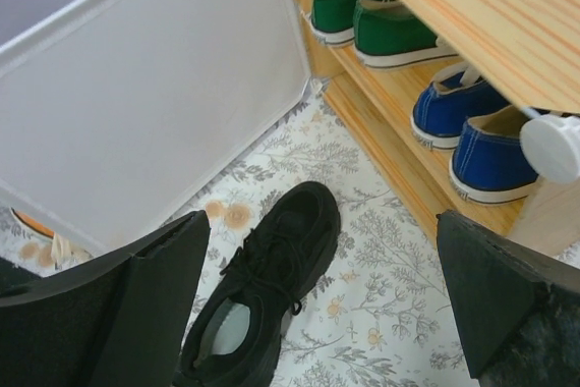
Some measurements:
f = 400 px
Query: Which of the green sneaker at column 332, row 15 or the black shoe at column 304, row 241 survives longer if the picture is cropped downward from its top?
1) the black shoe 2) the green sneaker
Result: 1)
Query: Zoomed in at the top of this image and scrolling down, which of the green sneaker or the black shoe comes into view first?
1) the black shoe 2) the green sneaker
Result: 2)
